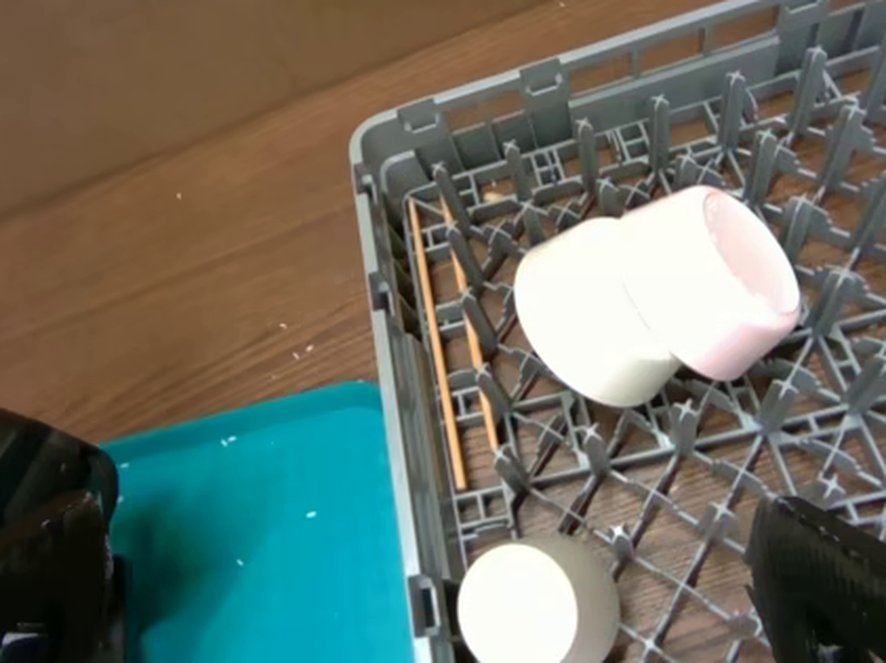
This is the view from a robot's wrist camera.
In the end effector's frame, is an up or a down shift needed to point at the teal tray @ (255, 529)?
down
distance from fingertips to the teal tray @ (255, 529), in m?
0.45 m
